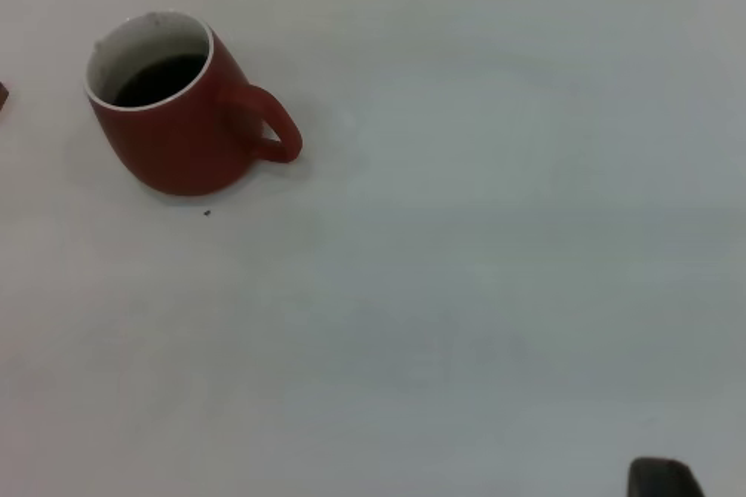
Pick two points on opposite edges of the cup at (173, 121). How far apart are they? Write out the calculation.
Actual span ≈ 9.6 cm
Opposite edges: (125, 166), (235, 64)
Span in the image = √((235 - 125)² + (166 - 64)²) = 150 px
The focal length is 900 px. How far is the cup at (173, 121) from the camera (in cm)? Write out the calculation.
Distance = focal length × actual span / span in the image = 900 × 9.6 / 150 = 57.6 cm
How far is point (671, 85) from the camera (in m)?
0.607
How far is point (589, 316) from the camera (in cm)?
52.6
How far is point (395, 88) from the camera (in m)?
0.624
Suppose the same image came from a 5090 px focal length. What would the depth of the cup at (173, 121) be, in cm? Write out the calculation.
Distance = focal length × actual span / span in the image = 5090 × 9.6 / 150 = 325.8 cm
